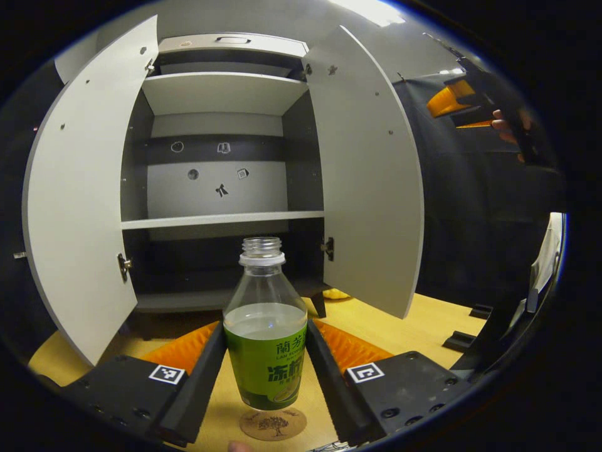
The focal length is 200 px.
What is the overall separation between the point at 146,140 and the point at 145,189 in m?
0.190

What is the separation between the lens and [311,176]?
0.547 m

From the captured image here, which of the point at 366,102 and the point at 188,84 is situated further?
the point at 188,84

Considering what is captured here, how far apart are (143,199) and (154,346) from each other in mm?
484

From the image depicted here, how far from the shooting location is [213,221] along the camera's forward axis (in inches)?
14.10

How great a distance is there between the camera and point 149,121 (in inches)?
17.13

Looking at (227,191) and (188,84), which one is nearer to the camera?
(188,84)

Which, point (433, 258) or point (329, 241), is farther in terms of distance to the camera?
point (433, 258)

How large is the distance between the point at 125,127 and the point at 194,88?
11.11 inches

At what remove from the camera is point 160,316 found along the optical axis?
435 mm

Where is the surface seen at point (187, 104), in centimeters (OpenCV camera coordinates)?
(-35.7, -47.6, 47.7)

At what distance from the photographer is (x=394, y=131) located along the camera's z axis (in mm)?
271

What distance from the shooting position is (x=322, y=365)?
85 millimetres

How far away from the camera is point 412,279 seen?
27.3 cm

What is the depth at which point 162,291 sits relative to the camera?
388mm

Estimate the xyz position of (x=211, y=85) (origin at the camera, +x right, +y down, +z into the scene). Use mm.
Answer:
(-235, -478, 410)

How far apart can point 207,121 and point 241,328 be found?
2.443 ft

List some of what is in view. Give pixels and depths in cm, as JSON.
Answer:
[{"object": "bottle", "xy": [266, 333], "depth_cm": 10.3}]
